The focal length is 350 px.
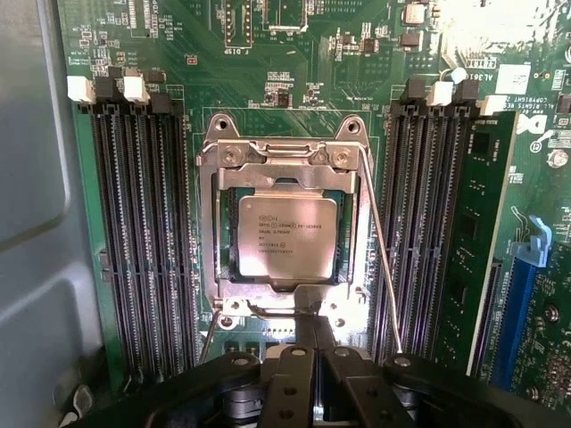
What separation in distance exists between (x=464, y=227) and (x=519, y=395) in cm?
9.4

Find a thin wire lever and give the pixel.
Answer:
(383, 251)

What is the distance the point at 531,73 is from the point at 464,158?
45 millimetres

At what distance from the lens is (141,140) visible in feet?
0.487

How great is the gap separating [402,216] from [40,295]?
0.154 meters

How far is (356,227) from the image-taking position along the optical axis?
0.530 feet

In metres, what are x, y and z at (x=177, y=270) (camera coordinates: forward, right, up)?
(0.166, -0.051, -0.025)

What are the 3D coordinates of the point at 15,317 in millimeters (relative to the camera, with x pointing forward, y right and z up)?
(121, -94, -35)

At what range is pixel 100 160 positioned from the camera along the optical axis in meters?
0.151

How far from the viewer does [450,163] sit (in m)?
0.153

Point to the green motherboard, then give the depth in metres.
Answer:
(294,72), 0.145 metres

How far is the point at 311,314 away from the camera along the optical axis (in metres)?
0.154

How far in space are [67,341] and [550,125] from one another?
233mm

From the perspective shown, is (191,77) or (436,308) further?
(436,308)

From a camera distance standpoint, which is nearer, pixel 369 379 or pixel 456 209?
pixel 369 379

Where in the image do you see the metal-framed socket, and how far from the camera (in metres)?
(284, 158), 0.147 metres

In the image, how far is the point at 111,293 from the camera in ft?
0.555

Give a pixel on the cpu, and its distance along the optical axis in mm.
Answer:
[285,235], 157 mm

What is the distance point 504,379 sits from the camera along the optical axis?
17.9 centimetres

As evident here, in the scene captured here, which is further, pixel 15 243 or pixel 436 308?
pixel 436 308

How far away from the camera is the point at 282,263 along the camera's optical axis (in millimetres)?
162
